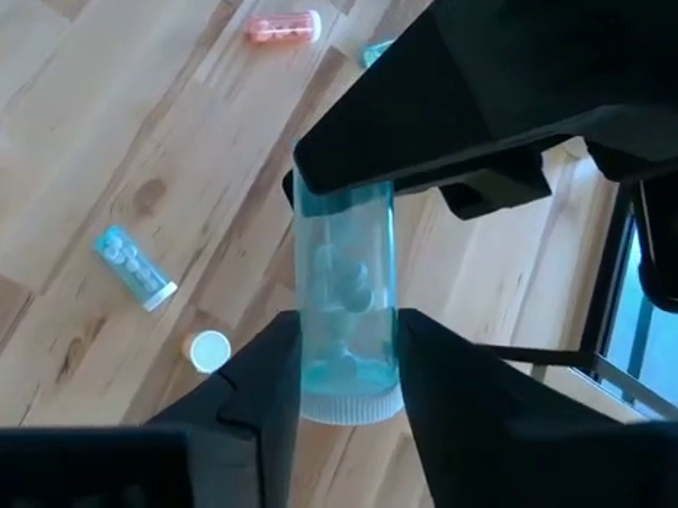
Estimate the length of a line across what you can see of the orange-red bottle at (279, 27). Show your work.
True span: about 7.1 cm
Edges: (246, 29), (320, 25)
Span in the image = sqrt((320 - 246)^2 + (29 - 25)^2) = 74 px
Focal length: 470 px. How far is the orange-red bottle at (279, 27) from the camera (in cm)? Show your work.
Distance from the camera = focal length * true span / span in the image = 470 * 7.1 / 74 = 45.1 cm
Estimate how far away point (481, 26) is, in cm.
8.0
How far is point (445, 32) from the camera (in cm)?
8.4
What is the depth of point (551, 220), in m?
0.554
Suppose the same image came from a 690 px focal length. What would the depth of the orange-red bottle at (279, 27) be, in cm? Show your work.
Distance from the camera = focal length * true span / span in the image = 690 * 7.1 / 74 = 66.2 cm
